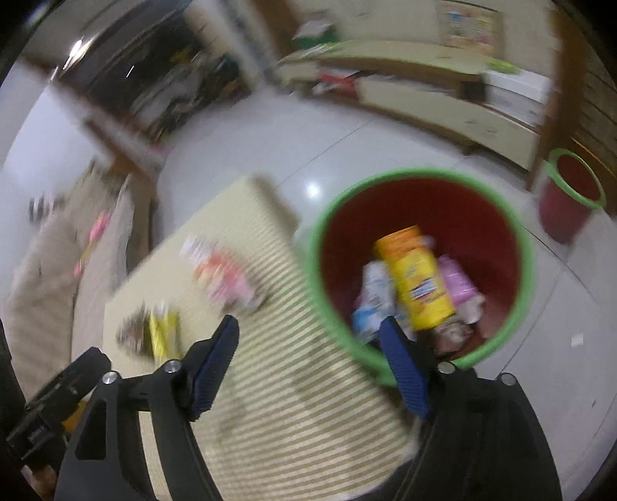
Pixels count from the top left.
viewer distance to the low TV cabinet located at (424,89) - 74.2 centimetres
the pink-white wrapper located at (224,274) to the point at (340,409) straight line - 21.8 centimetres
the point at (340,409) distance to camera - 20.5 centimetres
the orange-yellow packet located at (418,278) distance to camera - 29.9 centimetres
measured depth of the white-blue bag located at (372,297) - 30.8 centimetres
